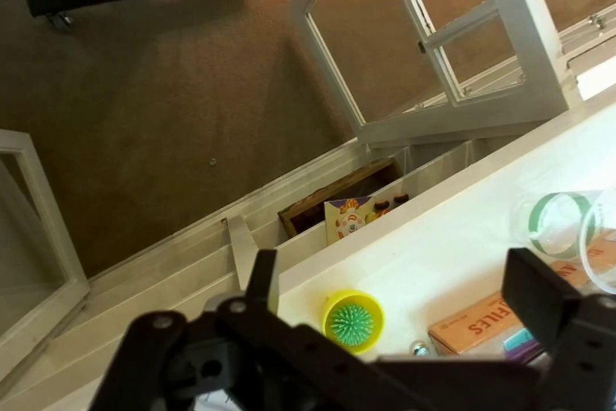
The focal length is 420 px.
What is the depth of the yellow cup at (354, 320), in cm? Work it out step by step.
Real size ≈ 6.0 cm
Opposite edges: (325, 301), (379, 336)
Apparent size = √((379 - 325)² + (336 - 301)²) = 64 px
Distance from the camera = focal length × real size / apparent size = 420 × 6.0 / 64 = 39.4 cm
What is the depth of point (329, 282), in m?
0.390
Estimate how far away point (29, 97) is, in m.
1.241
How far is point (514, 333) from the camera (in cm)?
37.9
